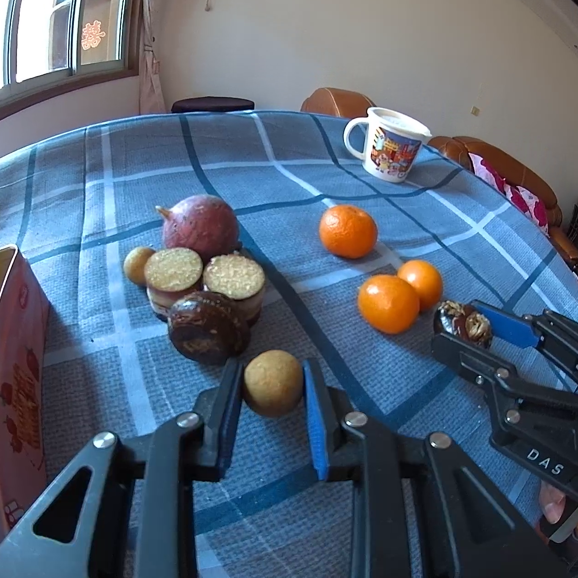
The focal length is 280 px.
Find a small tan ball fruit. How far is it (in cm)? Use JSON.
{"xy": [272, 383], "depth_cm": 10.2}
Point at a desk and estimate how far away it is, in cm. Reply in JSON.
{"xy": [441, 221], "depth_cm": 31.1}
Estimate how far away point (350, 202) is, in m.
0.293
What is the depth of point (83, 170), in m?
0.245
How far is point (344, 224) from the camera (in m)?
0.199
